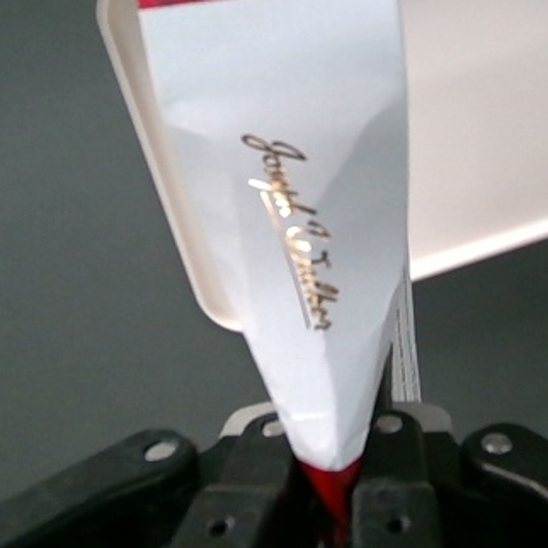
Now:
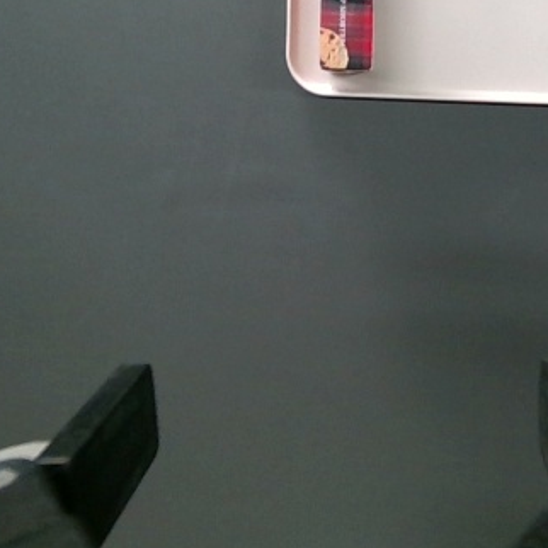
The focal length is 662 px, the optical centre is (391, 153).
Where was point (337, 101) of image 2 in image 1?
hidden
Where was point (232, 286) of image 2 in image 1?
out of view
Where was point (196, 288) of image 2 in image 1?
out of view
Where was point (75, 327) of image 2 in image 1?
out of view
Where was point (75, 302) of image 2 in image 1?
out of view
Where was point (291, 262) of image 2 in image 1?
hidden
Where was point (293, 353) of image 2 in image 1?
out of view
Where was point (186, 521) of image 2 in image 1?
out of view
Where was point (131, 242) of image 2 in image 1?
out of view
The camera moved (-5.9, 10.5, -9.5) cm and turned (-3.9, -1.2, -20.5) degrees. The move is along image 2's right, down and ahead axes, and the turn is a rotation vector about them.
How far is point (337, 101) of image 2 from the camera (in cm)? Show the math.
Match in image 1: hidden, so can't triangulate
Estimated depth ≈ 57.2 cm
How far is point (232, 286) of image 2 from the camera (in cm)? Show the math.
Match in image 1: out of view, so can't triangulate
Estimated depth ≈ 59.4 cm
